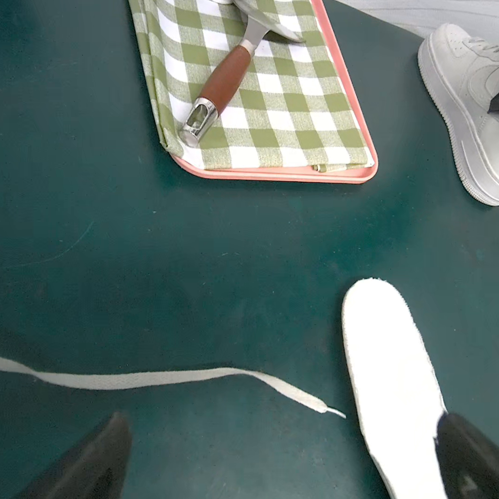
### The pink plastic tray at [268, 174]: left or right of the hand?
Left

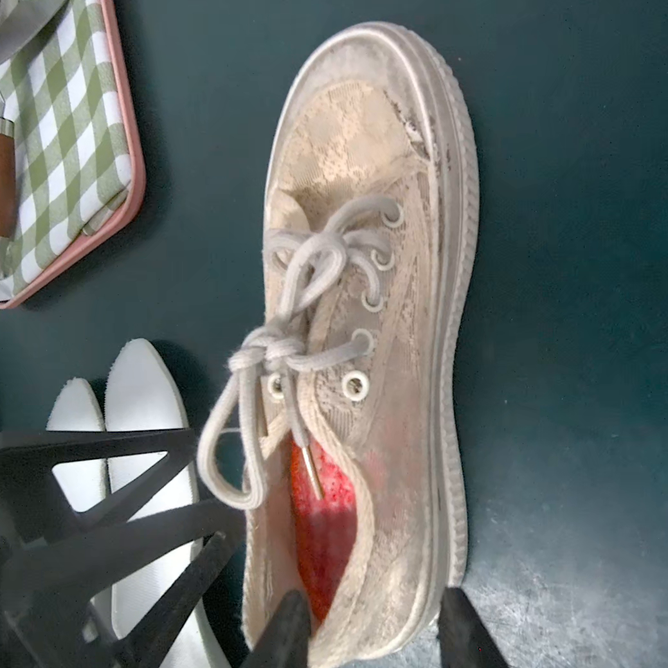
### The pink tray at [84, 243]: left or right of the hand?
Left

